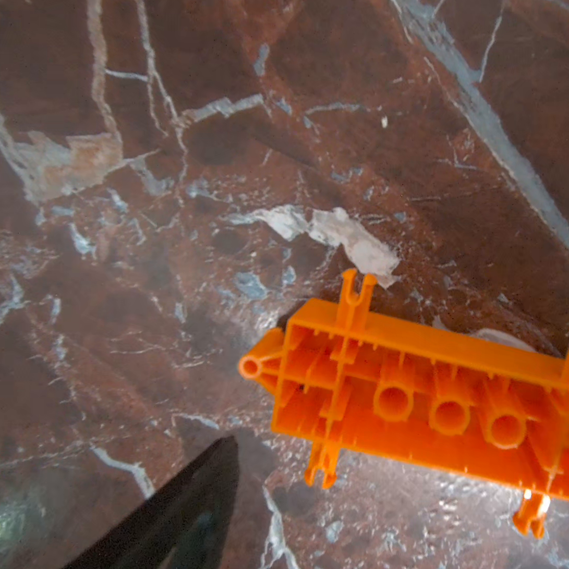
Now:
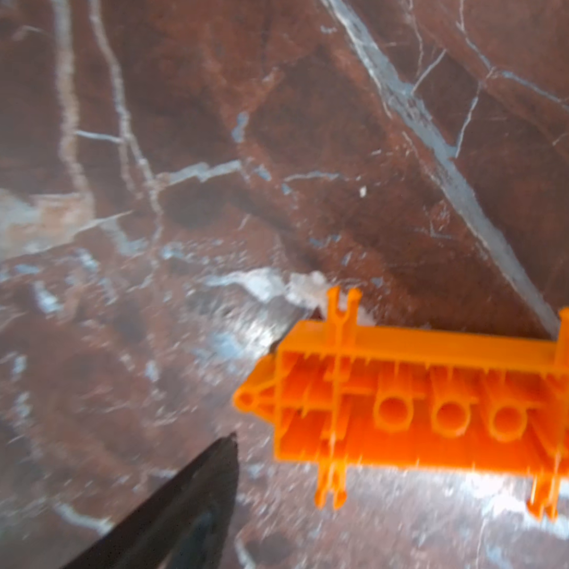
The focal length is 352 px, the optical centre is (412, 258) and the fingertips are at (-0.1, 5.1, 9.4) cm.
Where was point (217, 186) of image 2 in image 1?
[240, 122]
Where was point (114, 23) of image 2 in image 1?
out of view
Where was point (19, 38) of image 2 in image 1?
out of view
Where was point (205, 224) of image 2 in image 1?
[229, 160]
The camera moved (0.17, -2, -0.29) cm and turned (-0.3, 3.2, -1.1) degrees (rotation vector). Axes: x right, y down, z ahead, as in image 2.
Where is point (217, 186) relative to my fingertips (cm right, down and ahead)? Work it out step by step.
In image 1: (240, 122)
Lens distortion: small
With the camera's turn undone = (240, 122) rotated by (0.3, -3.2, 1.1) degrees = (217, 112)
Parallax in y = 112 - 186 = -74 px
Pixels from centre = 112 - 258 = -146 px
Depth = (focal length * move down - pixels from centre * move ahead) / parallax = (352 * (-2) - (-146) * (-0.29)) / (-74) = (-704 - 42.34) / (-74) = -746.34 / (-74) = 10.1 cm
Right of the camera ~ -5.6 cm
Down from the camera ~ -1.9 cm
From the fingertips = (right, down, depth) - fingertips = (-5.6, -1.9, 10.1) - (-0.1, 5.1, 9.4) = (-5.5, -7.0, 0.7) cm
Between the fingers? no
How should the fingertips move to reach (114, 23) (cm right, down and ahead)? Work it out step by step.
In image 1: out of view, so can't triangulate
Depth by eye ~ 9.8 cm
Right of the camera ~ -8.3 cm
Down from the camera ~ -6.1 cm
From the fingertips = (right, down, depth) - fingertips = (-8.3, -6.1, 9.8) - (-0.1, 5.1, 9.4) = (-8.2, -11.2, 0.4) cm
Between the fingers? no
